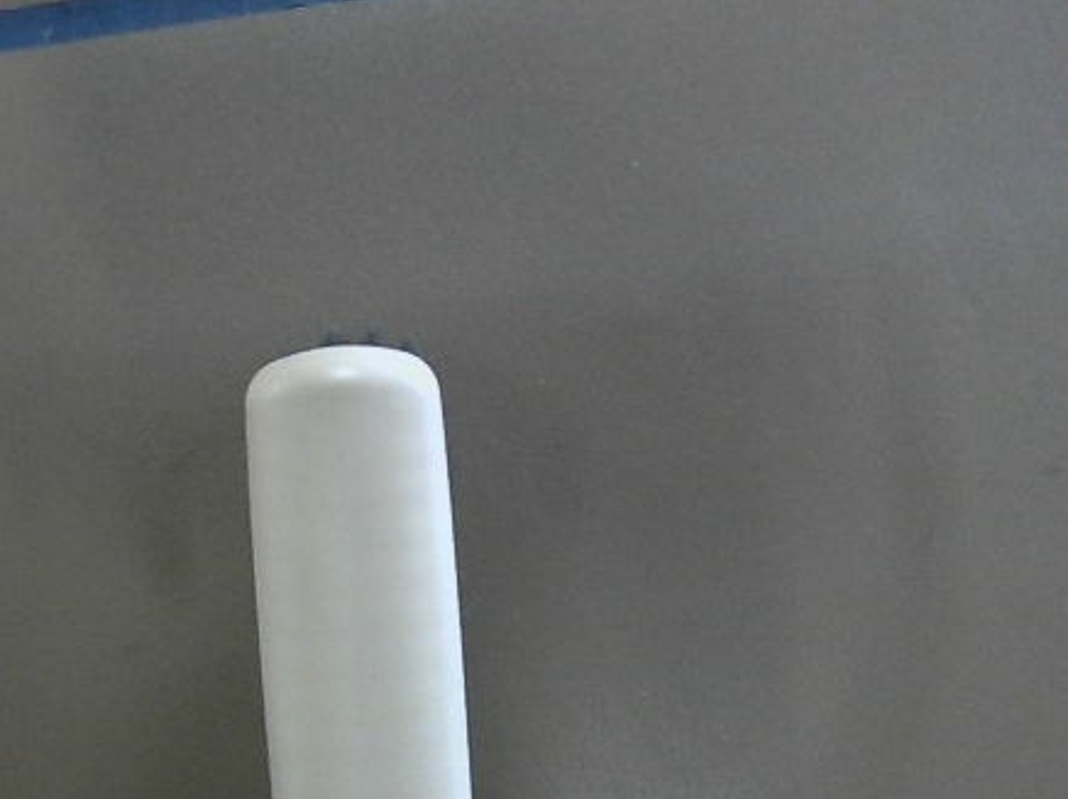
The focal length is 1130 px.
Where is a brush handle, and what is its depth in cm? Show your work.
Position in the image: (348, 463)
Edges: (264, 700), (464, 686)
Size in pixels = sqrt((464 - 264)**2 + (700 - 686)**2) = 200 px
Physical size ~ 4.0 cm
Distance = focal length * physical size / size in pixels = 1130 * 4.0 / 200 = 22.6 cm
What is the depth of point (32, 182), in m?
0.280
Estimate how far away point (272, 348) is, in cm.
27.9
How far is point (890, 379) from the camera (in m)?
0.274
